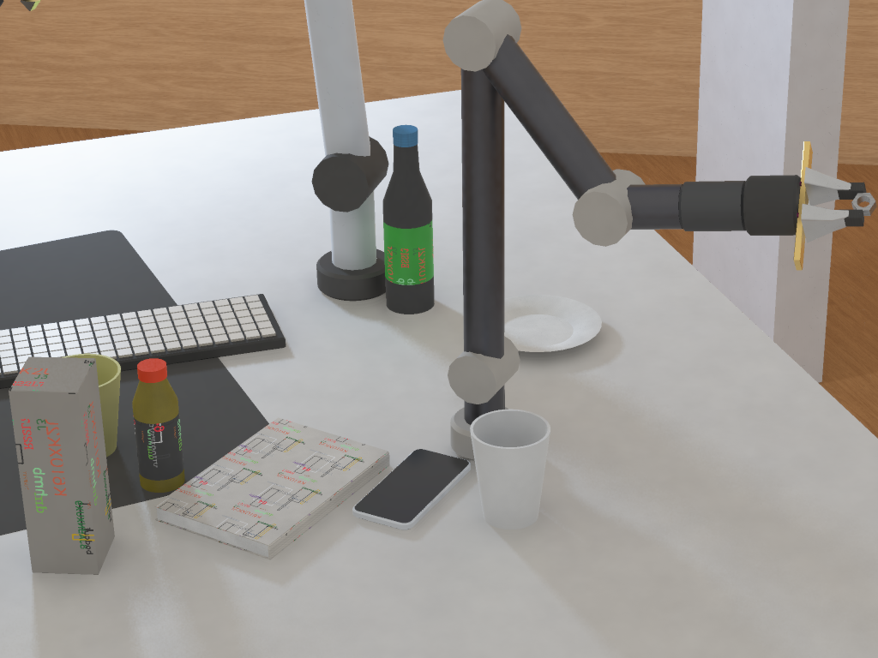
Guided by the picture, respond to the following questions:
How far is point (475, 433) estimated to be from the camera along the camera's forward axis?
81.44 inches

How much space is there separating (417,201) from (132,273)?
419 mm

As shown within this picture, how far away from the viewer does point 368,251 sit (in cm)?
255.3

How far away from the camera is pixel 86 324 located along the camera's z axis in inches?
97.46

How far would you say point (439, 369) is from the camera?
238.9cm

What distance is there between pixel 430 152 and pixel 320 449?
89.7 centimetres

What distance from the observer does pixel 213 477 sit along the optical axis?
214.6 centimetres

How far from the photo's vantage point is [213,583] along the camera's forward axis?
199.9 cm

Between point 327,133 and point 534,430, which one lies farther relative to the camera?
point 327,133

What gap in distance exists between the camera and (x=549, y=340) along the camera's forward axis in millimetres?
2441

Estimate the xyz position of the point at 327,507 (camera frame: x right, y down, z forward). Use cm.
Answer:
(-11.4, 18.3, 210.6)

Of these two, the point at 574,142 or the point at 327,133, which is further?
the point at 327,133

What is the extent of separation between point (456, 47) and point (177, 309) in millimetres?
657

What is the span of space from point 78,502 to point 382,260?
2.318 feet

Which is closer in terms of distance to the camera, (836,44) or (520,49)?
(520,49)

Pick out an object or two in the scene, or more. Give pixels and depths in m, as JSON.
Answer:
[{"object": "box", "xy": [63, 464], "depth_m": 1.962}, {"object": "keyboard", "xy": [149, 335], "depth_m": 2.445}]

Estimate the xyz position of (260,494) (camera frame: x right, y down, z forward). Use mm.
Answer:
(-184, 171, 2113)

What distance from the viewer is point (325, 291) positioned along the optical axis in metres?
2.57
